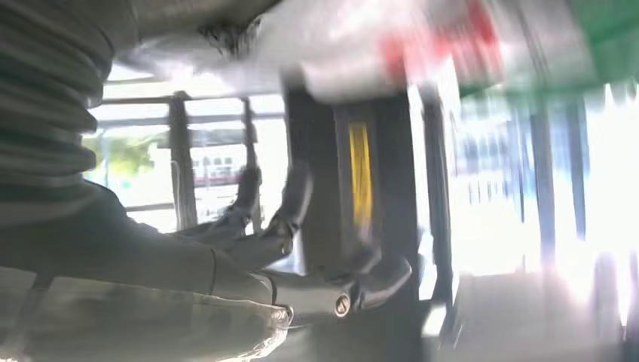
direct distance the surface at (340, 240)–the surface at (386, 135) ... 0.14 m.
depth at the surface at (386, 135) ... 0.38 m.
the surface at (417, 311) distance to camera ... 0.40 m.
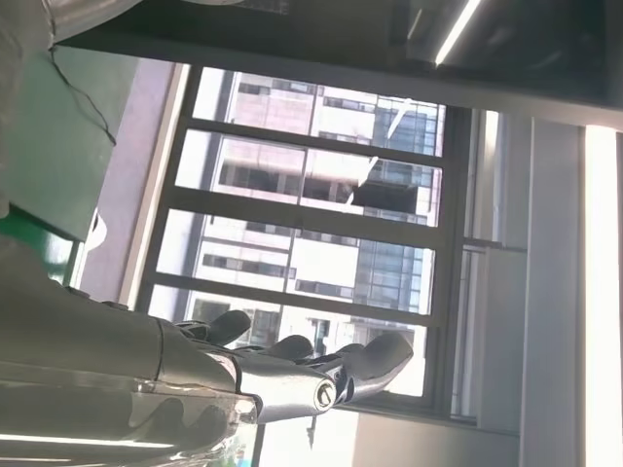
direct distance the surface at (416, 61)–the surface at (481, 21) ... 0.09 m.
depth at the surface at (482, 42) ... 0.45 m.
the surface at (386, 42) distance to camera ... 0.45 m.
